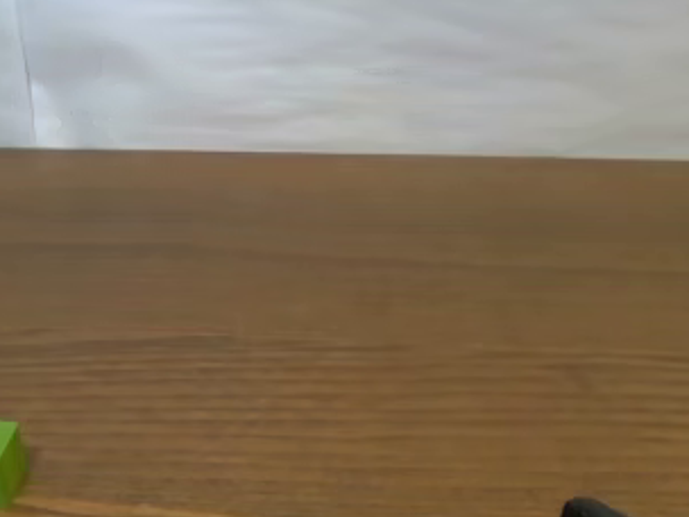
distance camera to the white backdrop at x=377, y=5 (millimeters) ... 587
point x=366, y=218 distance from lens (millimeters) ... 546
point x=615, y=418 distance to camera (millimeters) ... 384
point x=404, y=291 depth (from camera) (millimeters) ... 469
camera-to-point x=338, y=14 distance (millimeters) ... 588
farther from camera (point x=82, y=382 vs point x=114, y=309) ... point x=114, y=309
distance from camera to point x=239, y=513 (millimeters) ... 305
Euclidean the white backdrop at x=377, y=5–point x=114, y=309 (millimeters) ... 315
